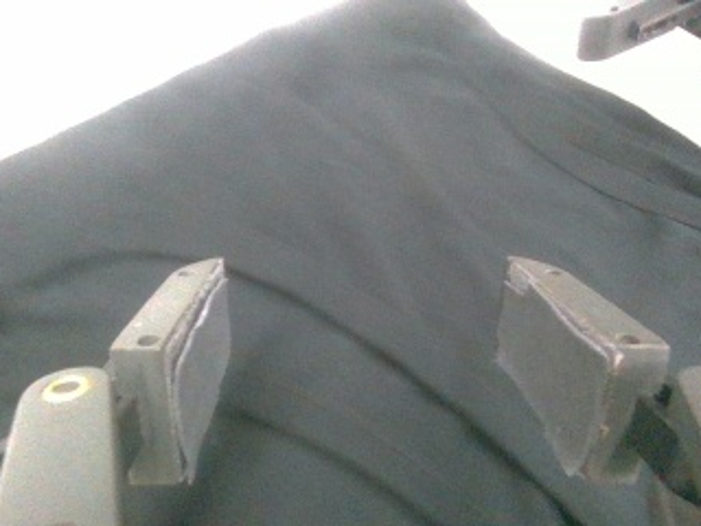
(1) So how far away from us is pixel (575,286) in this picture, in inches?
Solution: 3.6 inches
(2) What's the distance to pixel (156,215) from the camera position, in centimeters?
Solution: 17.9 centimeters
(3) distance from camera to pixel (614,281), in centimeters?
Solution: 23.9 centimeters
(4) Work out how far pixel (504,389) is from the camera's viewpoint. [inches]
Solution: 7.7 inches
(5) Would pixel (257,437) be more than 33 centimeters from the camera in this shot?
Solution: no
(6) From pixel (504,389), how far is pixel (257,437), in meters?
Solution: 0.101 meters
